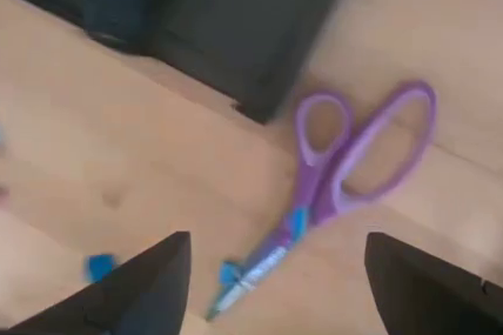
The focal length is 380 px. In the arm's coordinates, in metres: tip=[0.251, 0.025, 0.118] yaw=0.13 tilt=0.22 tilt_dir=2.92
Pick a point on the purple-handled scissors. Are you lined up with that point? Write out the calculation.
Purple-handled scissors: pixel (321, 202)
Where the gripper would land: (311, 159)
Offset right in the picture ≈ 0.007 m
Offset up in the picture ≈ -0.026 m
Picture right, in the arm's axes = (cos(yaw), sin(yaw)) = (cos(0.13), sin(0.13)) = (0.992, 0.130)
Picture up, in the arm's axes = (-sin(yaw), cos(yaw)) = (-0.130, 0.992)
Move = offset right × picture right + offset up × picture up = 0.007 × (0.992, 0.130) + (-0.026) × (-0.130, 0.992) = (0.010, -0.025) m
New position = tip + move = (0.251, 0.025) + (0.010, -0.025) = (0.261, 0.000) m
Distance to move = √(0.010² + (-0.025)²) = 0.027 m
Lined up (within 0.02 m)? 0.027 ≥ 0.02, so no
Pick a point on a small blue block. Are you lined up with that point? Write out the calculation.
Small blue block: pixel (102, 262)
Where the gripper would land: (311, 159)
Offset right in the picture ≈ -0.144 m
Offset up in the picture ≈ -0.081 m
Picture right, in the arm's axes = (cos(yaw), sin(yaw)) = (cos(0.13), sin(0.13)) = (0.992, 0.130)
Picture up, in the arm's axes = (-sin(yaw), cos(yaw)) = (-0.130, 0.992)
Move = offset right × picture right + offset up × picture up = -0.144 × (0.992, 0.130) + (-0.081) × (-0.130, 0.992) = (-0.132, -0.099) m
New position = tip + move = (0.251, 0.025) + (-0.132, -0.099) = (0.119, -0.074) m
Distance to move = √((-0.132)² + (-0.099)²) = 0.165 m
Lined up (within 0.02 m)? 0.165 ≥ 0.02, so no
